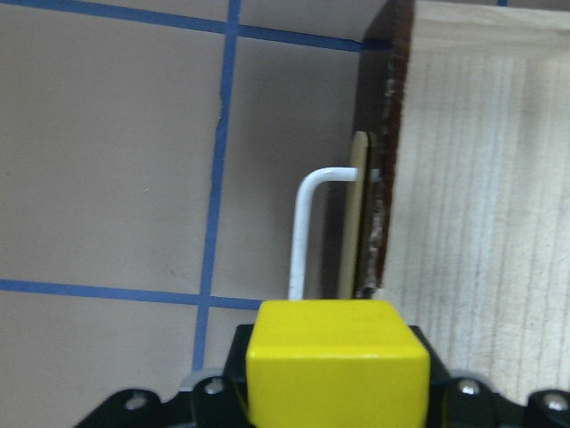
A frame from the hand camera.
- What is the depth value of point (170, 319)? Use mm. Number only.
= 376
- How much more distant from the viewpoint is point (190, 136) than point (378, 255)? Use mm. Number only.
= 139
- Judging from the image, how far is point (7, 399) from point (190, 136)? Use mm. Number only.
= 288
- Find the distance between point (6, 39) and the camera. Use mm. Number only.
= 349
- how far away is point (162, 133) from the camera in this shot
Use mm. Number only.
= 366
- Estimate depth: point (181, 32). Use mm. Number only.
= 362
